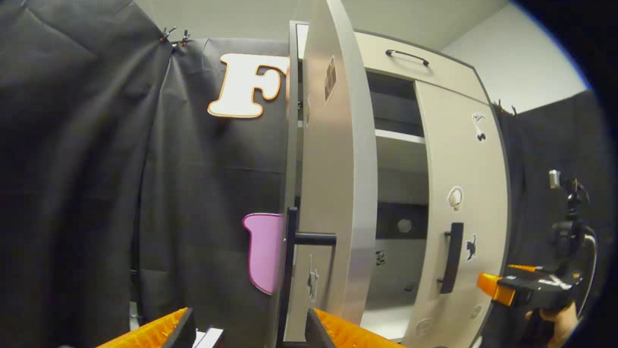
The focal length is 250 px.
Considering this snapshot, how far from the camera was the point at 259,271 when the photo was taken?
0.673 metres

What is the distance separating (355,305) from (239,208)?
2.031 feet

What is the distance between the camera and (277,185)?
2.340 feet

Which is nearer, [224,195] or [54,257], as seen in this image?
[54,257]

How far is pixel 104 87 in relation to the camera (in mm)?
395

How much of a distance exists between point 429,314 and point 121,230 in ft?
2.537

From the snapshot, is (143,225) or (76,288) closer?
(76,288)

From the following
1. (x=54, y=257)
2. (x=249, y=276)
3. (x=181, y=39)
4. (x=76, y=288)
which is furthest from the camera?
(x=181, y=39)

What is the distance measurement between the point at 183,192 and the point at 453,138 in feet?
2.432

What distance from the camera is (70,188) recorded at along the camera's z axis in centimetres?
31.9

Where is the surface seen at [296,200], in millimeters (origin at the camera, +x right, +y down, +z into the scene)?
(-19, 47, 371)

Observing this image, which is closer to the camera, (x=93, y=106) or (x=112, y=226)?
(x=93, y=106)

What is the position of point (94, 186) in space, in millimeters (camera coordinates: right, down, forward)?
(-489, 14, 398)

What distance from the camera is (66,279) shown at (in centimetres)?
27.0

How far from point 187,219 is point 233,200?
0.157 metres

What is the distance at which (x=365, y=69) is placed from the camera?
0.482 metres

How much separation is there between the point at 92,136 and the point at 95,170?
0.094 meters

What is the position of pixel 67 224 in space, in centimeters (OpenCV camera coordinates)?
(-49.4, 10.1, 30.5)

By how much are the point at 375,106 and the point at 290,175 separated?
0.440m

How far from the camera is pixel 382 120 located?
2.464ft

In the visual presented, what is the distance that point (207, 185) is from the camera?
686 millimetres

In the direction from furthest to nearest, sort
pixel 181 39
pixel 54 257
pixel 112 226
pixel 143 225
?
pixel 181 39 > pixel 143 225 > pixel 112 226 > pixel 54 257

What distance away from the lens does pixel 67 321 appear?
0.750 ft
